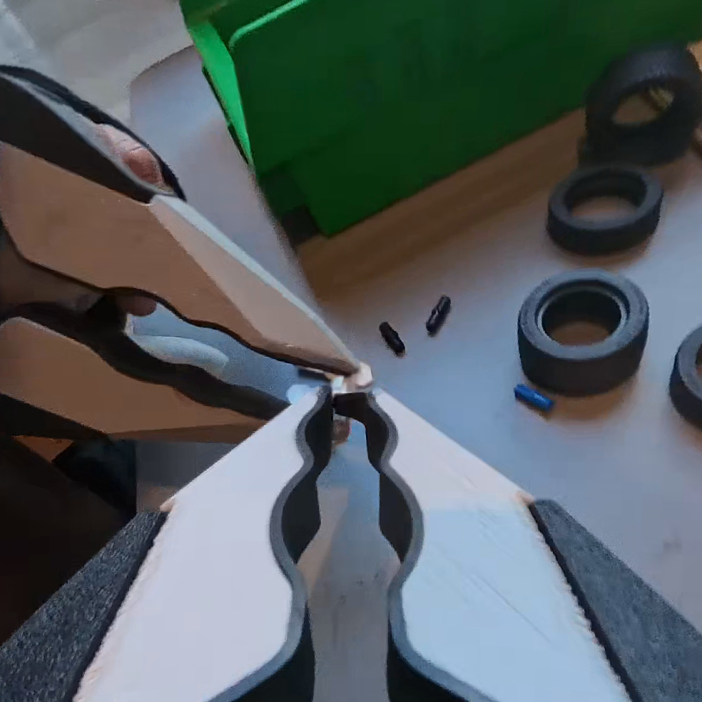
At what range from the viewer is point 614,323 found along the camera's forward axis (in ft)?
0.704

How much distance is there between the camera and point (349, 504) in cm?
21.0

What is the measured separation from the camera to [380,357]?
0.252 m

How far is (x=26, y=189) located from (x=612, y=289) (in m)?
0.182

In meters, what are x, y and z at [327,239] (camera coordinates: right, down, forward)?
(-0.011, -0.052, 0.314)

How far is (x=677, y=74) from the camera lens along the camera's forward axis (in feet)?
0.789

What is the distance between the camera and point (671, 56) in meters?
0.246

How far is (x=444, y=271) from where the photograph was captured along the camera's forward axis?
0.893ft

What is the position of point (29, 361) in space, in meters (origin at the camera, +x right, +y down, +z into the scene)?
(-0.089, 0.005, 0.162)

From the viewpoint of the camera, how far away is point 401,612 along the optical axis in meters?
0.072

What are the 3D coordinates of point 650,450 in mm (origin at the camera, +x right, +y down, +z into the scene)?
(100, 35, 187)

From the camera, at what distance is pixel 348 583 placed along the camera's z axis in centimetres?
19.0

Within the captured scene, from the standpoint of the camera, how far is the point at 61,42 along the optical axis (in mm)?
3129
